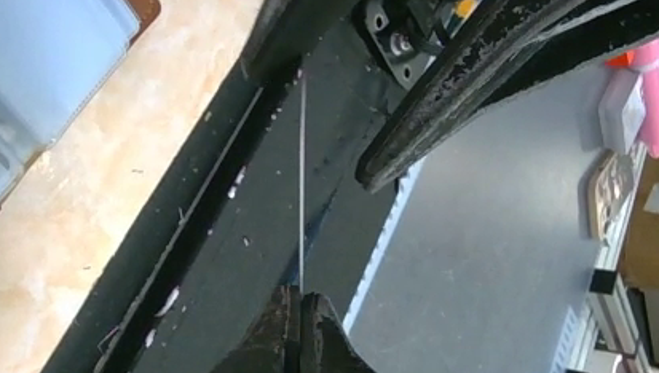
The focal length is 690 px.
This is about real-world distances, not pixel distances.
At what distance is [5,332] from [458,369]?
367 millimetres

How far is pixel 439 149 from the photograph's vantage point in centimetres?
47.3

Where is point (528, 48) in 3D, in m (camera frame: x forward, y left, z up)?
(0.134, -0.038, 0.026)

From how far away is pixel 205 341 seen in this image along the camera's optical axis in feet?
1.01

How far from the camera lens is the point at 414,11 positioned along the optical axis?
1.348 ft

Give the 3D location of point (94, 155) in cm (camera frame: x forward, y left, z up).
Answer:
(26.0, 9.0, 1.2)

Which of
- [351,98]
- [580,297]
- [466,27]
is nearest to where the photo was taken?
[466,27]

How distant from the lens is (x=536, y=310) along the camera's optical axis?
64.4cm

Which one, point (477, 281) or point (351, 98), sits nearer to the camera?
point (351, 98)

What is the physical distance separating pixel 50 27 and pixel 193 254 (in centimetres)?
11.5

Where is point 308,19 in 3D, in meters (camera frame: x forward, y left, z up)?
(0.133, 0.004, 0.032)

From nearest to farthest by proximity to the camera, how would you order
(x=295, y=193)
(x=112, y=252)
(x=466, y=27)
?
1. (x=466, y=27)
2. (x=112, y=252)
3. (x=295, y=193)

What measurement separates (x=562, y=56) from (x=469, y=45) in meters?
0.04

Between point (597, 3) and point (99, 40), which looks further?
point (99, 40)

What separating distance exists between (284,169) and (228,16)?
80 mm

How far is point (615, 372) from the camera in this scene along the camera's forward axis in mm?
776

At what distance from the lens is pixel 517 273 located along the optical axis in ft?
1.98

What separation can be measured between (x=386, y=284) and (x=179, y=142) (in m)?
0.19

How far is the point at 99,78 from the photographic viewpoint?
250mm

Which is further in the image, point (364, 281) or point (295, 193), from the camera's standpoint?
point (364, 281)

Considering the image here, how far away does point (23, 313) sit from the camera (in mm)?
238

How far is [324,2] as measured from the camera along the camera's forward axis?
0.13 m

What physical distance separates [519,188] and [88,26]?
42.9cm
